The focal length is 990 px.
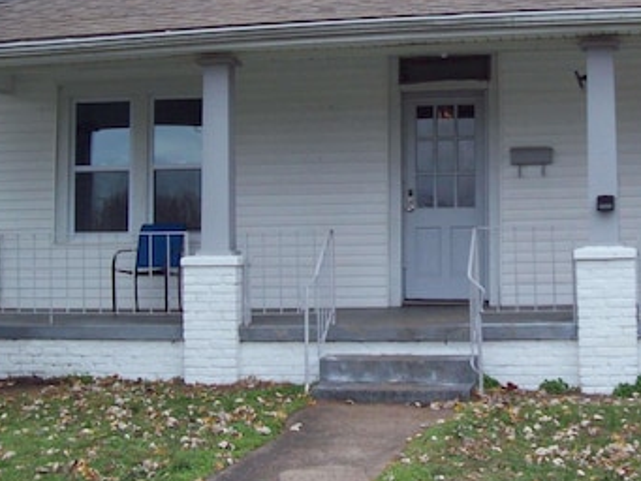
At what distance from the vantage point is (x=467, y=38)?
8.03m

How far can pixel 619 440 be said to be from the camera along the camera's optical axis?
630 centimetres

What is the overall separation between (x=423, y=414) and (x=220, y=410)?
5.07 feet

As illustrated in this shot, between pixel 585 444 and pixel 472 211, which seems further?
pixel 472 211

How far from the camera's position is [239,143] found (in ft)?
33.9

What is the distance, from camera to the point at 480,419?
7.04m

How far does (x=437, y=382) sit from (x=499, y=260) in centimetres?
213

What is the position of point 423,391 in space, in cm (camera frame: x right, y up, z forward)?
(81, -118, 773)

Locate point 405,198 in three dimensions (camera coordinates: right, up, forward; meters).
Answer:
(0.86, 0.43, 9.99)

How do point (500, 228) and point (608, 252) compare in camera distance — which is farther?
point (500, 228)

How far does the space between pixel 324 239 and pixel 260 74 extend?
1.85 m

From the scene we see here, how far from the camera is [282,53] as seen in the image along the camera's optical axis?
871cm

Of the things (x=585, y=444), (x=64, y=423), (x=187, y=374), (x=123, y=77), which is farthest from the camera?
(x=123, y=77)

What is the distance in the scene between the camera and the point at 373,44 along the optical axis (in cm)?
818

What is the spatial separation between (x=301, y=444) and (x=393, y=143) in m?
4.12

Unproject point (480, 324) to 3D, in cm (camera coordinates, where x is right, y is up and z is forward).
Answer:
(130, -68, 798)

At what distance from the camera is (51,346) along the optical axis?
367 inches

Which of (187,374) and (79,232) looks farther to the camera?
(79,232)

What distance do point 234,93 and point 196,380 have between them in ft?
8.26

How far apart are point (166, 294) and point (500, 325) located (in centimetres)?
340

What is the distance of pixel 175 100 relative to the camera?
419 inches

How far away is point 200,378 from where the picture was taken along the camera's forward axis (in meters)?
8.72

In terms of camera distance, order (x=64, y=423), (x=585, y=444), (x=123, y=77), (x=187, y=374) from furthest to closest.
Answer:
1. (x=123, y=77)
2. (x=187, y=374)
3. (x=64, y=423)
4. (x=585, y=444)
